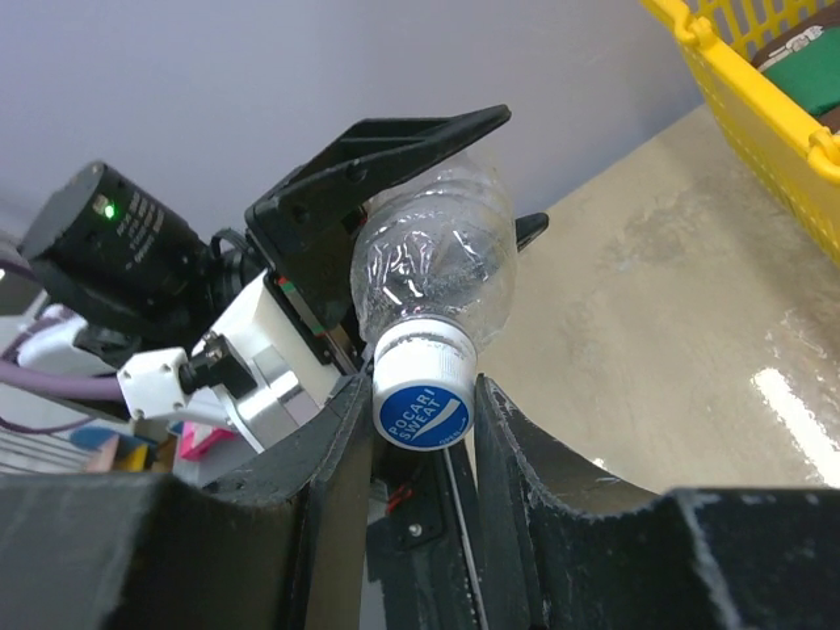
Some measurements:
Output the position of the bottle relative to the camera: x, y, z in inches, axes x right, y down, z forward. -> [0.0, -0.7, 6.9]
